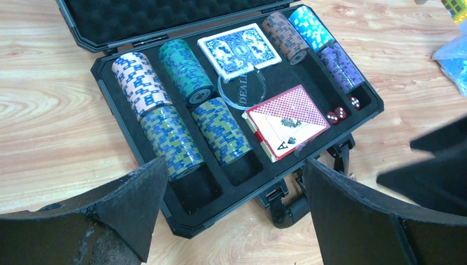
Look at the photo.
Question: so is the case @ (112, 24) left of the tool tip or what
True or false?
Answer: True

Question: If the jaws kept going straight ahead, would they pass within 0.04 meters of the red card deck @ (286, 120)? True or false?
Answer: False

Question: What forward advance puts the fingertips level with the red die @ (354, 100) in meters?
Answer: Roughly 0.170 meters.

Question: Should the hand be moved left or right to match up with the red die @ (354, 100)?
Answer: Right!

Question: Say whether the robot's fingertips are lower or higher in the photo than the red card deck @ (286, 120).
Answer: The robot's fingertips are lower in the photo.

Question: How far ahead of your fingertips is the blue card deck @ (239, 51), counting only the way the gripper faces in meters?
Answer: That'd be 0.188 meters.

